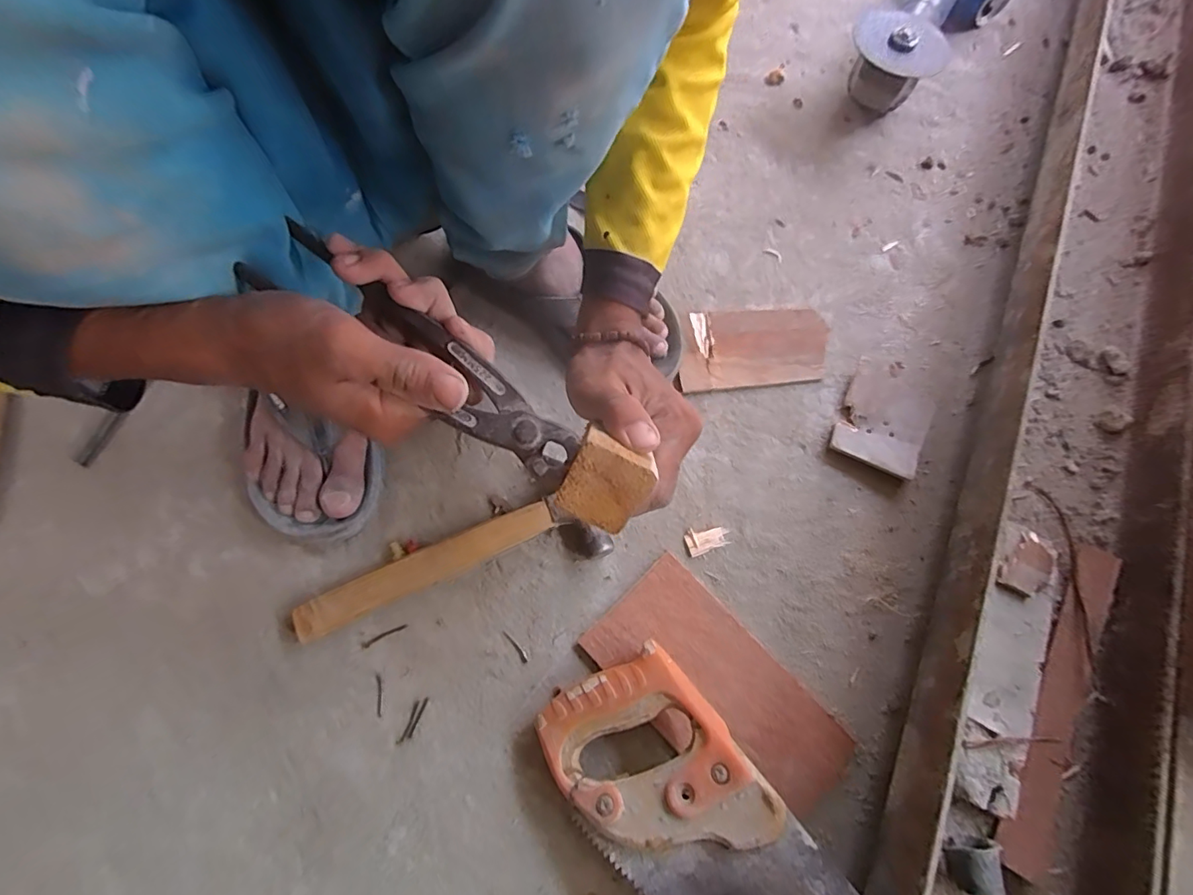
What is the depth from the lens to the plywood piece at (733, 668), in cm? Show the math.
Edges: (622, 595), (824, 795)
Physical size parallel to the image plane ≈ 21.7 cm
Apparent size = √((824 - 622)² + (795 - 595)²) = 284 px
Focal length ≈ 510 px
Depth = focal length · physical size / apparent size = 510 · 21.7 / 284 = 39.0 cm
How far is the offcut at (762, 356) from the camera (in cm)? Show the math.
Edges: (684, 353), (827, 343)
Physical size parallel to the image plane ≈ 13.9 cm
Apparent size = √((827 - 684)² + (353 - 343)²) = 143 px
Depth = focal length · physical size / apparent size = 510 · 13.9 / 143 = 49.6 cm
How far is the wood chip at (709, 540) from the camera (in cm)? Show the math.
Edges: (684, 544), (729, 540)
Physical size parallel to the image plane ≈ 3.9 cm
Apparent size = √((729 - 684)² + (544 - 540)²) = 45 px
Depth = focal length · physical size / apparent size = 510 · 3.9 / 45 = 44.2 cm
